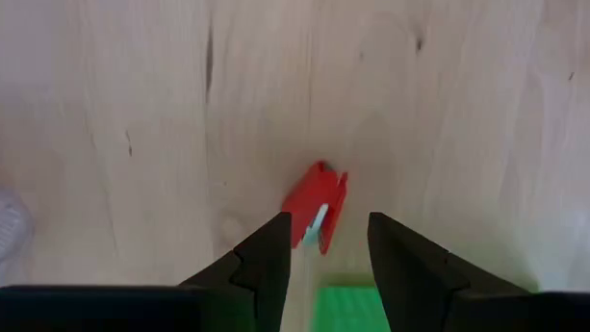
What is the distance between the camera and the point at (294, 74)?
0.136 meters
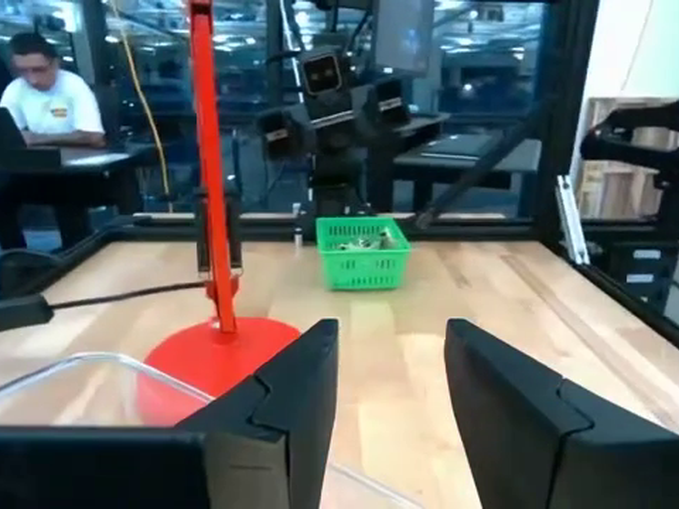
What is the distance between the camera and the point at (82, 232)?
2.338 meters
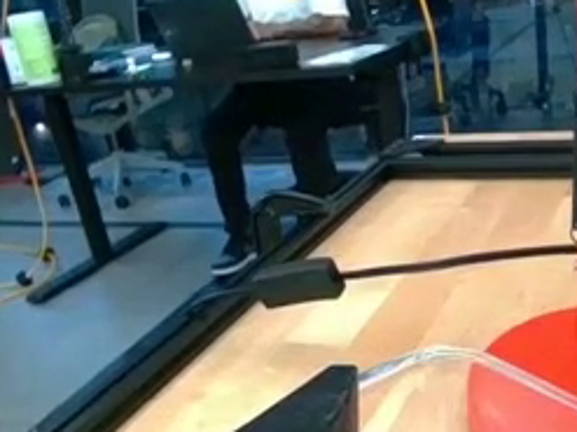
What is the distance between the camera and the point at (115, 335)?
2.631 meters
